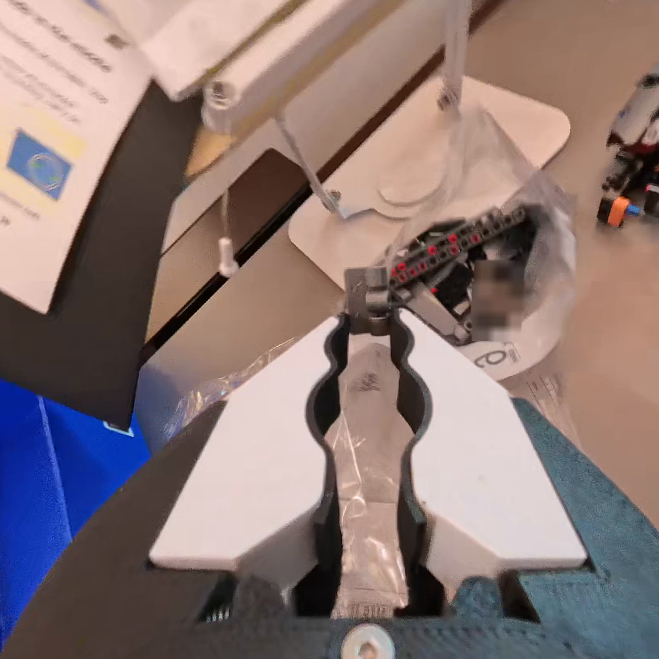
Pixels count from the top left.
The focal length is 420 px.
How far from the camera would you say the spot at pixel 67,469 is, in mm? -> Looking through the camera, the spot at pixel 67,469 is about 280 mm away.
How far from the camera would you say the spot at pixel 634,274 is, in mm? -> Looking through the camera, the spot at pixel 634,274 is about 259 mm away.
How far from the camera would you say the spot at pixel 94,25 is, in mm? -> Looking through the camera, the spot at pixel 94,25 is about 233 mm away.
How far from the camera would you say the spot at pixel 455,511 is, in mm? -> Looking through the camera, the spot at pixel 455,511 is about 66 mm away.
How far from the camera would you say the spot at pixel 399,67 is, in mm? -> Looking through the camera, the spot at pixel 399,67 is about 469 mm away.
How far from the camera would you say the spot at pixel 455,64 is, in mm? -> Looking through the camera, the spot at pixel 455,64 is about 341 mm away.
